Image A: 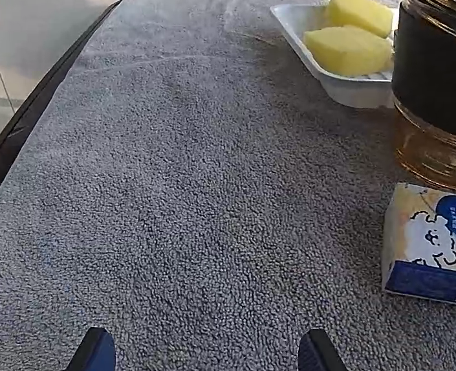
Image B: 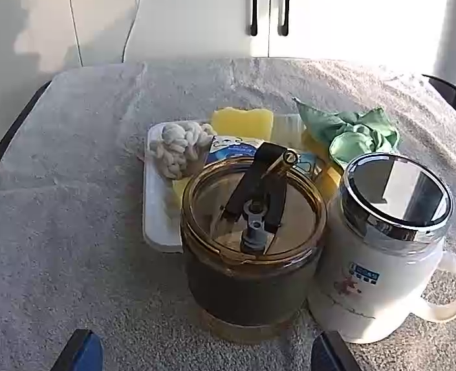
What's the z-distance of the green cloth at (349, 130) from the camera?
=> 375 mm
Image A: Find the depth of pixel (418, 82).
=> 186 mm
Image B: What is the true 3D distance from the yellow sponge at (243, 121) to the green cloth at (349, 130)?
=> 113 mm
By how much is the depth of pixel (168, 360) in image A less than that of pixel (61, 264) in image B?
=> 189 mm
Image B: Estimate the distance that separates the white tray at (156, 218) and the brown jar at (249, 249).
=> 149 mm
